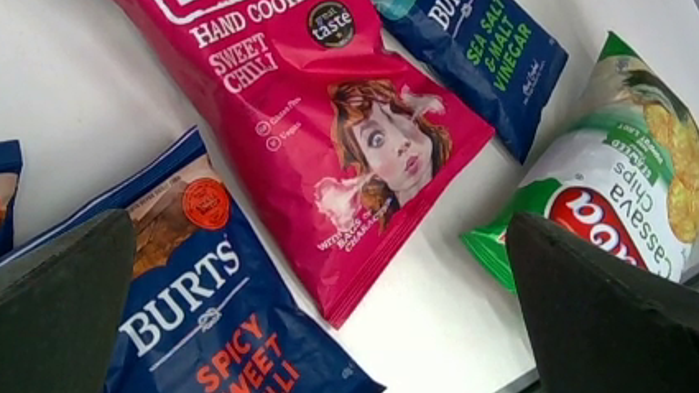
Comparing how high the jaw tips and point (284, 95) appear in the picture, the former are lower.
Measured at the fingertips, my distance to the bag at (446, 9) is 38 centimeters.
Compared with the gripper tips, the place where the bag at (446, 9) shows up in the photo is higher.
